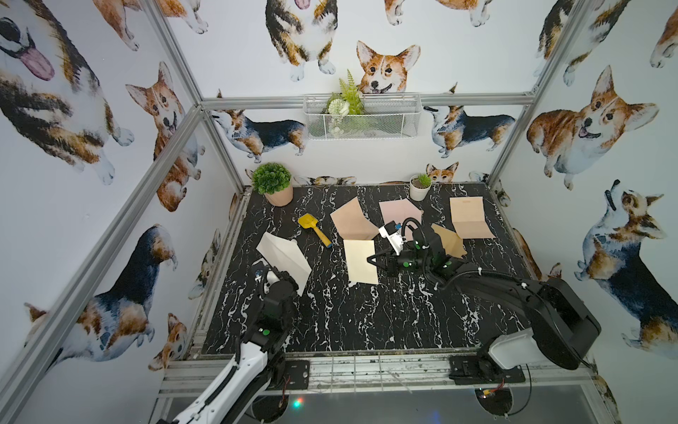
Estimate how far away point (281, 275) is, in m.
0.747
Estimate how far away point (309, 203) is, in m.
1.181
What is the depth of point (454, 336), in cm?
82.2
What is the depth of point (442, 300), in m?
0.893
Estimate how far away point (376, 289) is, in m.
0.921
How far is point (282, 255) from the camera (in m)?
0.909
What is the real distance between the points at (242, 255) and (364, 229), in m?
0.488
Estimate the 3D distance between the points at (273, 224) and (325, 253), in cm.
26.6
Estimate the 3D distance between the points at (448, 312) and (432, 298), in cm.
6.5
